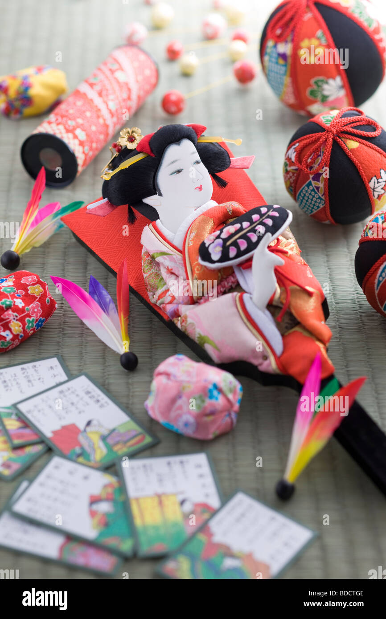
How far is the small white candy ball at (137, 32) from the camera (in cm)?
103.5
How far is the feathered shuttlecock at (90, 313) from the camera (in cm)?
71.1
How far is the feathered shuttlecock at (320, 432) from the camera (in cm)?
60.6
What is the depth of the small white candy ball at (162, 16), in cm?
107.0
